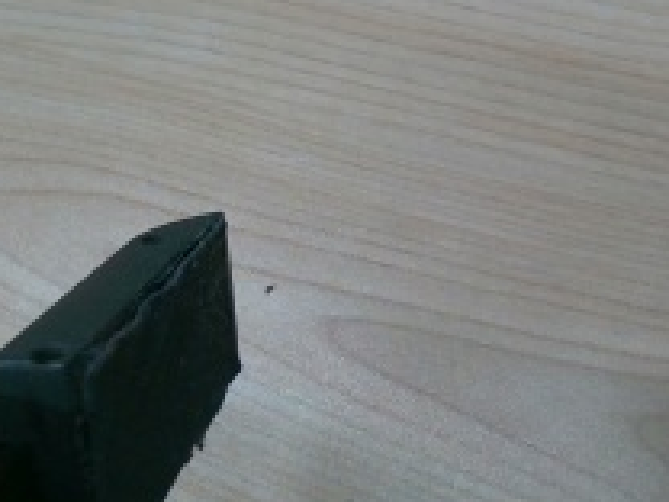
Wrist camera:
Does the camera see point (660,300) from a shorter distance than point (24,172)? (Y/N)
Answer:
Y.
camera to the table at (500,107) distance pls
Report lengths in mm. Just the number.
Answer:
153
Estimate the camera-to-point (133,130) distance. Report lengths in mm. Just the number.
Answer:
170
